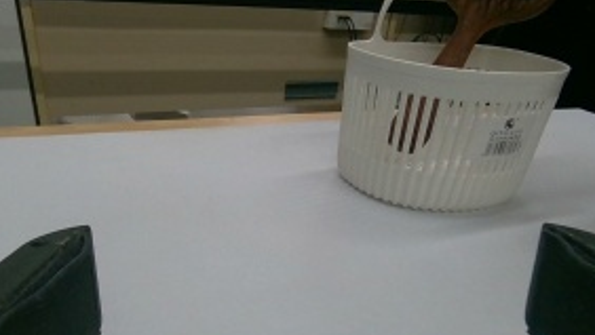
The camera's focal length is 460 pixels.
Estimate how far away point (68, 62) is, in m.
1.307
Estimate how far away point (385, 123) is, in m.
0.313
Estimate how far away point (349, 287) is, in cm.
24.5
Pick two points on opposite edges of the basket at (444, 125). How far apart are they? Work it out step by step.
Physical span ≈ 15.7 cm
Opposite edges: (350, 44), (525, 173)
Apparent span = √((525 − 350)² + (173 − 44)²) = 217 px
